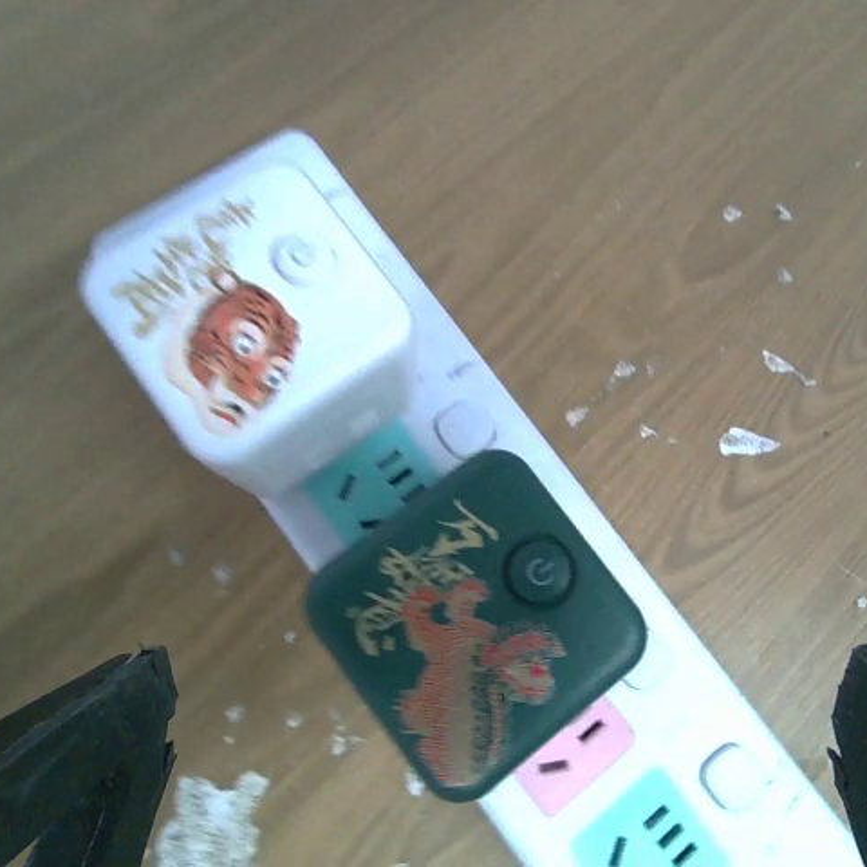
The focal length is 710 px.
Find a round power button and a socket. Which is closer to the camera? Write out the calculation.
Round power button: pixel (539, 568), depth: about 14.5 cm
Socket: pixel (562, 768), depth: about 19.5 cm
Depths: 14.5 < 19.5
Closer to the camera: round power button
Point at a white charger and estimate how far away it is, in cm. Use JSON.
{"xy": [266, 335], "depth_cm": 15.0}
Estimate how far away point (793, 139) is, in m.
0.286
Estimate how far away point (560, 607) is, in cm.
14.6
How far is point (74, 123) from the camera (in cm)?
25.0
